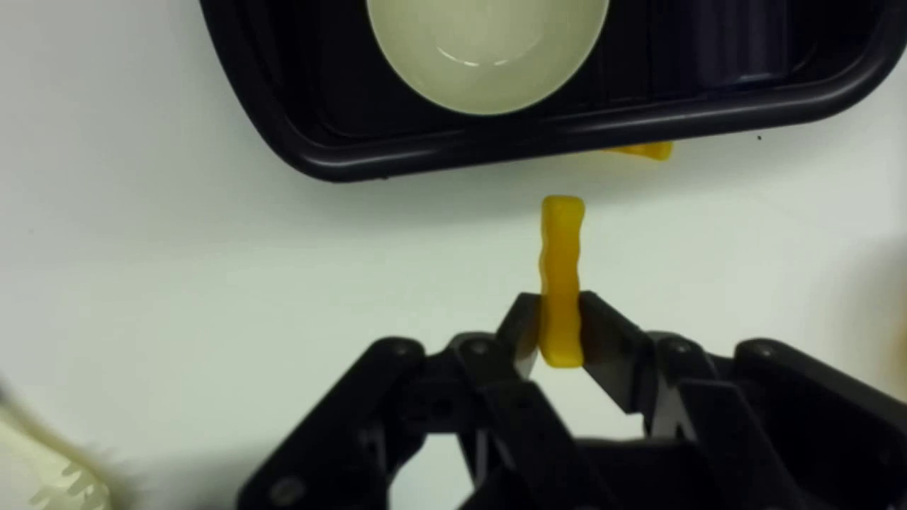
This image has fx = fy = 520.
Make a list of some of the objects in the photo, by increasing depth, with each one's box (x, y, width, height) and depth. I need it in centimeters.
white bowl: [368, 0, 241, 115], 20.7 cm
yellow plastic piece: [609, 142, 64, 19], 20.8 cm
black plastic tray: [201, 0, 706, 181], 22.2 cm

